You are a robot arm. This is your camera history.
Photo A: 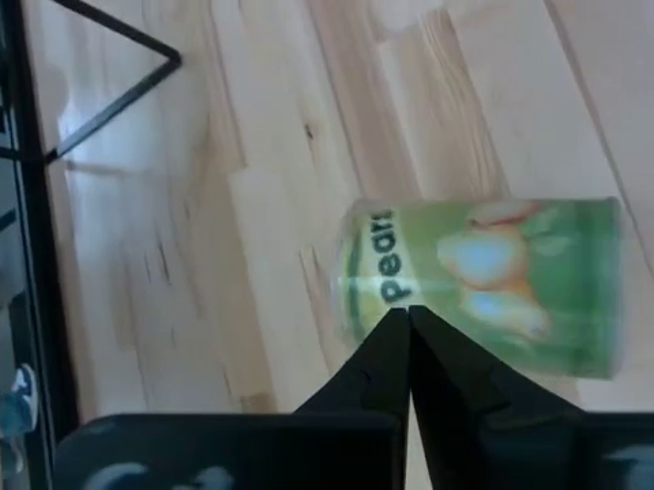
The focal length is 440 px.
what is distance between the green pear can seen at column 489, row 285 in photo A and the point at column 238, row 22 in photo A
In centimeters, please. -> 26.2
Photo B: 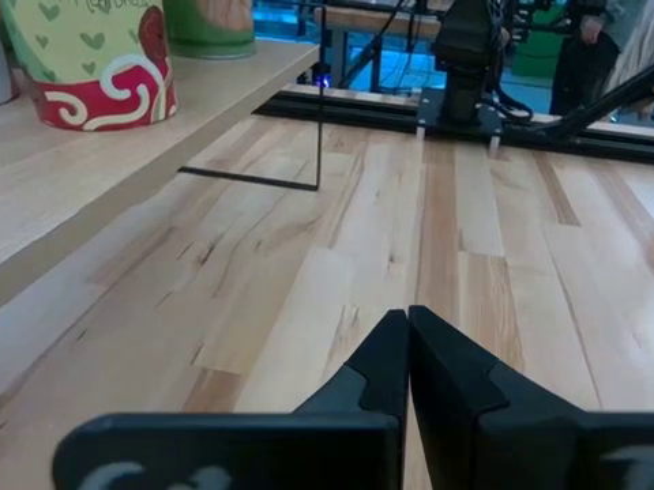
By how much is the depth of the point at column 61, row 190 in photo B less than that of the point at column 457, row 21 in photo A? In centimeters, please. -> 7.0
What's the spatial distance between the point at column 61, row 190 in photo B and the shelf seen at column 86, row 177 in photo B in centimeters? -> 1.2
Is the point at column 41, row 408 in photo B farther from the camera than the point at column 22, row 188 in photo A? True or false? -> False
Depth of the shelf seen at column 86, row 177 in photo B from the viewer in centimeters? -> 16.5
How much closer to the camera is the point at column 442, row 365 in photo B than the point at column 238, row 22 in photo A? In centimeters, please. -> 24.1
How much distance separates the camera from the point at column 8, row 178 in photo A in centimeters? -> 45.5
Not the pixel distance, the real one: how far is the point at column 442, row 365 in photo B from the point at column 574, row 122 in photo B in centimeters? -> 65.2
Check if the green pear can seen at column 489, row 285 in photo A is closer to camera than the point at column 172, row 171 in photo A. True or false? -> True
